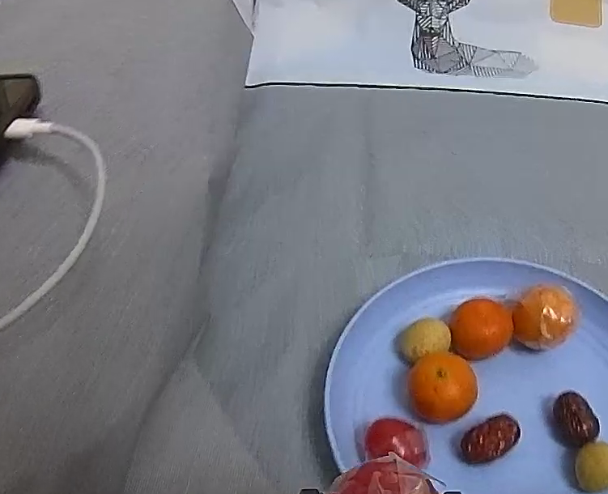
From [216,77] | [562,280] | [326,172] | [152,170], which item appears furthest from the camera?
[326,172]

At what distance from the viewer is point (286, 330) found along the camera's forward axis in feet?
1.186

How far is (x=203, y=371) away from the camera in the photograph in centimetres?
34.1

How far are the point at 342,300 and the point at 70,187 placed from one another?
186 millimetres

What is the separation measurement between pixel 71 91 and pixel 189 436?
19.5 centimetres

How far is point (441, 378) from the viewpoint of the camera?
0.977 ft

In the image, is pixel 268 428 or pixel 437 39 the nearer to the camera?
pixel 268 428

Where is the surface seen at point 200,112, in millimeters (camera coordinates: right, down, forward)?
(-64, -83, 357)

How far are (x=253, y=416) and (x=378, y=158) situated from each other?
0.237 meters

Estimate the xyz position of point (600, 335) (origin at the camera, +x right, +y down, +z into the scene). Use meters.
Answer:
(0.179, 0.050, 0.330)

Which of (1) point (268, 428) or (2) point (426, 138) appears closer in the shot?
(1) point (268, 428)

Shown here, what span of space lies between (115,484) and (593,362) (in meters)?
0.272

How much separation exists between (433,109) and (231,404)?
1.047 feet

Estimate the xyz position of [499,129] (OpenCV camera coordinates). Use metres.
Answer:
(0.164, -0.105, 0.492)

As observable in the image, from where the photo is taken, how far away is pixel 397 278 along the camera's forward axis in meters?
0.386

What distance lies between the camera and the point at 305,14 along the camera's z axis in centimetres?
60.6

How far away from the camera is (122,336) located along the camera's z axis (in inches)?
9.80

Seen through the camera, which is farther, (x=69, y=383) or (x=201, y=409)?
(x=201, y=409)

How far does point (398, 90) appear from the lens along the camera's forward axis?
0.536m

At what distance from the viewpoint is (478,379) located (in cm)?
32.5

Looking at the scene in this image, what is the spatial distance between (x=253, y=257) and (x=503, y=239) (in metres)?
0.173

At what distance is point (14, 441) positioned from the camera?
0.190 metres

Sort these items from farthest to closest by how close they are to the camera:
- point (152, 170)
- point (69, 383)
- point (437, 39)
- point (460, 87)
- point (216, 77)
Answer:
point (437, 39), point (460, 87), point (216, 77), point (152, 170), point (69, 383)
